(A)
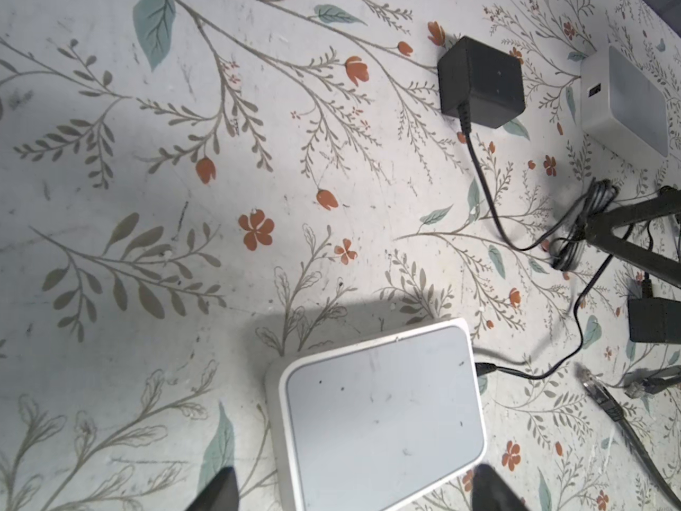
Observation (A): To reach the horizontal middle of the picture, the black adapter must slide left.
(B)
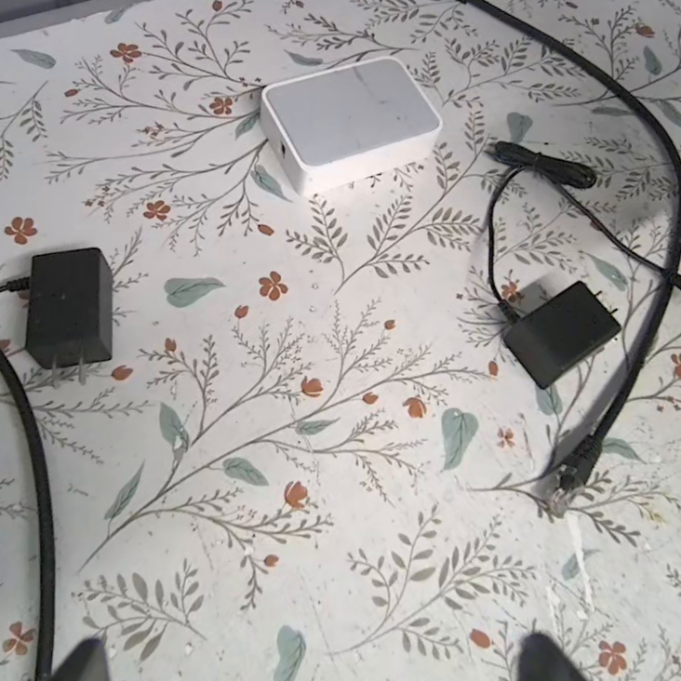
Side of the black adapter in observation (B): left.
